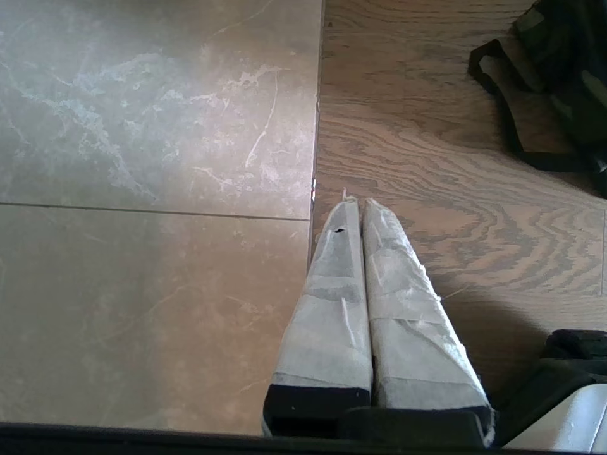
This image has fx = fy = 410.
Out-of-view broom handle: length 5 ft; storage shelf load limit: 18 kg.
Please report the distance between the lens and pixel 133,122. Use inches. Roughly 24.7 inches
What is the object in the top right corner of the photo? A camouflage bag
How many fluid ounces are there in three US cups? Three US cups contain 24 US fluid ounces.
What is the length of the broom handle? 5 ft
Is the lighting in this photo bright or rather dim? Rather dim
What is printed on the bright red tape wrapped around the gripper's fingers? The wrapping on the gripper's fingers isn't bright red; it is whitish-grey.
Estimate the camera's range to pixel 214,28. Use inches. Roughly 24.7 inches
